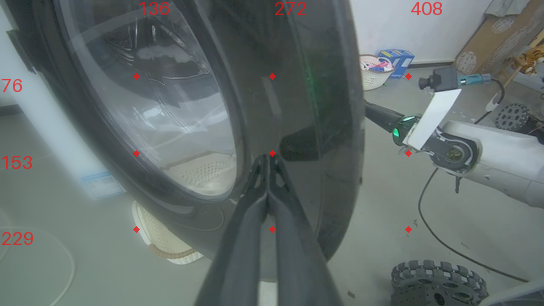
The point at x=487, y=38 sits 2.23 m from the camera.
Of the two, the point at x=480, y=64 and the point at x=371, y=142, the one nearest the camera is the point at x=371, y=142.
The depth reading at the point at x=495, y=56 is 2.27 m.
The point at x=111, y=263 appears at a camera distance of 0.50 m.
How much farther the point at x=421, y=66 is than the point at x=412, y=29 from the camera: 0.47 m.
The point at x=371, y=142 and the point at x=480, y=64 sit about 2.55 m from each other.
